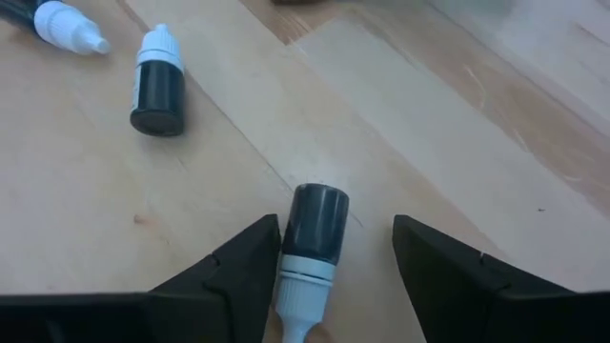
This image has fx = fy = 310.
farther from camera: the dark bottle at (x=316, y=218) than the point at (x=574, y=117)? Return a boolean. false
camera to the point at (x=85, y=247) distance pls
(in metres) about 0.103 m
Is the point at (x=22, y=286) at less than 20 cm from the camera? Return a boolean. true
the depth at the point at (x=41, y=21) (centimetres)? about 11.7 cm
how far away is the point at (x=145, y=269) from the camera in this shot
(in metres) about 0.101 m
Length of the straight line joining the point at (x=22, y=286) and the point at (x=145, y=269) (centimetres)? about 3.7 cm
